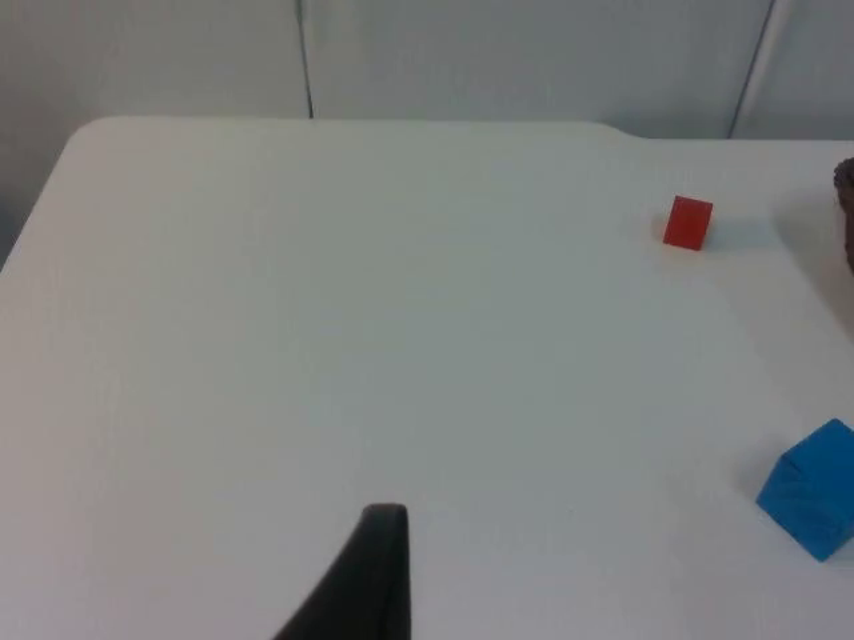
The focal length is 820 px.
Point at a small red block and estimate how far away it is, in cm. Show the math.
Location: (689, 214)
Opposite edges: (682, 247), (693, 201)
Apparent size = √((693 - 682)² + (247 - 201)²) = 47 px
Physical size ≈ 3.6 cm
Depth = focal length · physical size / apparent size = 820 · 3.6 / 47 = 62.8 cm
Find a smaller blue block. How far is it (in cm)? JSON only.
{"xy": [807, 492], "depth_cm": 45.5}
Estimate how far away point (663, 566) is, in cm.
46.5
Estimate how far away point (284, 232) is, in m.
0.650
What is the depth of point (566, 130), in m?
0.755
